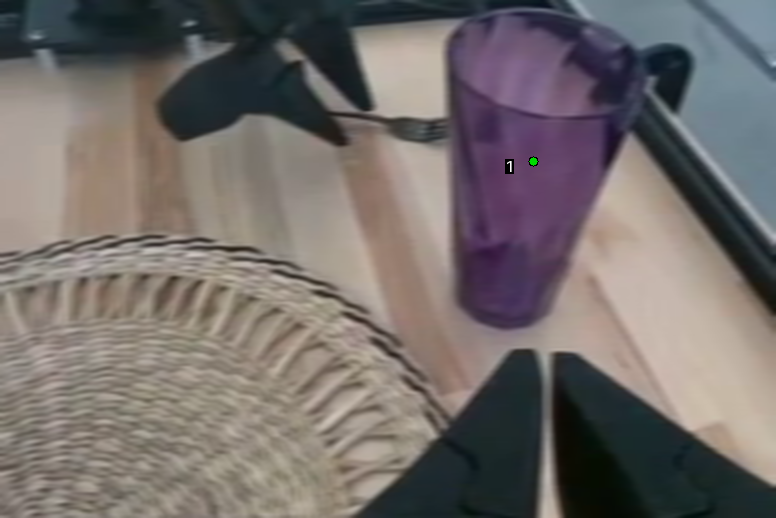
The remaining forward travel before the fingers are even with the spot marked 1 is 196 millimeters.
